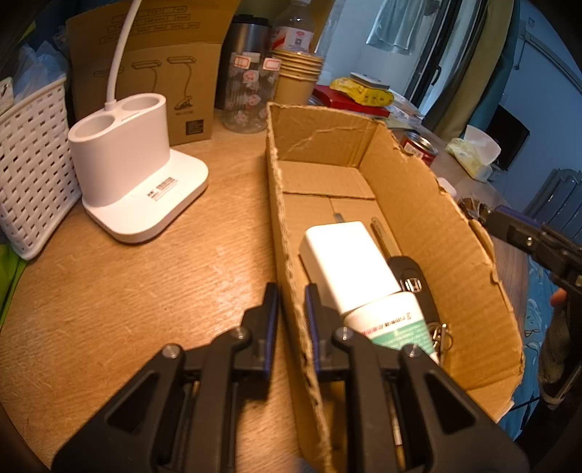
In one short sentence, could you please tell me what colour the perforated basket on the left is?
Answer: The perforated basket is white.
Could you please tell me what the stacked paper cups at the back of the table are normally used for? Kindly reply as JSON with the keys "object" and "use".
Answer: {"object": "paper cups", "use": "holding drinks"}
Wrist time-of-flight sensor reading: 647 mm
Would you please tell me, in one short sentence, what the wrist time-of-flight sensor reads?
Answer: The wrist time-of-flight sensor reads 647 mm.
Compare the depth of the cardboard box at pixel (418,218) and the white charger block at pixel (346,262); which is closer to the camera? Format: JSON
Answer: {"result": "white charger block"}
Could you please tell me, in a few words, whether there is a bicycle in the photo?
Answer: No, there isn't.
